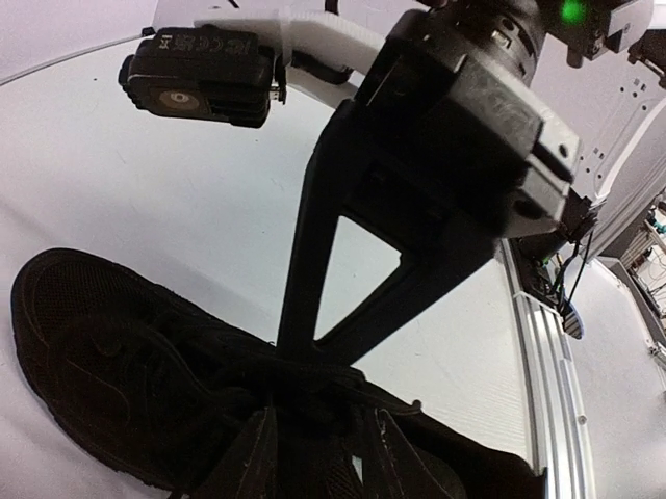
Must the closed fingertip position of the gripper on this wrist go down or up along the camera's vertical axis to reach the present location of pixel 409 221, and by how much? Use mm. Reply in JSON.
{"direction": "up", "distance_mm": 58}

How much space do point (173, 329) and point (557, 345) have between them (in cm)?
44.4

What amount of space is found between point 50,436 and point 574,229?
0.582 metres

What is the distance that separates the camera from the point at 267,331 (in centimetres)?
24.4

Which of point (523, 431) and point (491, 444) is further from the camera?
point (523, 431)

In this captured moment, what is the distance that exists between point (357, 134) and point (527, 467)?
0.147 m

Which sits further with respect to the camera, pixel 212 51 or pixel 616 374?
pixel 616 374

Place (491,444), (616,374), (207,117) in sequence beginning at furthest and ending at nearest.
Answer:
(616,374) → (491,444) → (207,117)

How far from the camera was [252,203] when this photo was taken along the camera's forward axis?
329 mm

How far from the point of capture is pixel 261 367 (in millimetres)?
113

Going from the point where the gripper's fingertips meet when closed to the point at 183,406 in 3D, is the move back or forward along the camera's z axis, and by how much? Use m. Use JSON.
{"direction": "forward", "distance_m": 0.020}

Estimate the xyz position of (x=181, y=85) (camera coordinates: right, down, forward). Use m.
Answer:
(-0.046, -0.051, 0.101)

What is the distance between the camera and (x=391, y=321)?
106mm

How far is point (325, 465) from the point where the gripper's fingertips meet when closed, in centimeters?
2.8

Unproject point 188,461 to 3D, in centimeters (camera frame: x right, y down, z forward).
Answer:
(-4.9, 8.0, 10.6)

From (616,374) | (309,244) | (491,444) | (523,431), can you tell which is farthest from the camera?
(616,374)

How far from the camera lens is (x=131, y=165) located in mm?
293

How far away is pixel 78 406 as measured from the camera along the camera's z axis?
4.44 inches

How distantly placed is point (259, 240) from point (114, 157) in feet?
0.539

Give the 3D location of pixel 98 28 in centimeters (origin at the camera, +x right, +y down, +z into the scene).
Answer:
(-38.5, -36.6, 44.3)

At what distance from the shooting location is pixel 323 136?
95mm

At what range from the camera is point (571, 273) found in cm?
55.8

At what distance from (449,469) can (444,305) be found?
22.8cm

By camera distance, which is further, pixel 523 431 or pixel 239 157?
pixel 239 157

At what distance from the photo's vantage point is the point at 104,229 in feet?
0.776

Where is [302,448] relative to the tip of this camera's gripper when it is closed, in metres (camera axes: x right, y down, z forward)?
(-0.008, 0.018, 0.014)

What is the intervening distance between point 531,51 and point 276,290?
0.231m
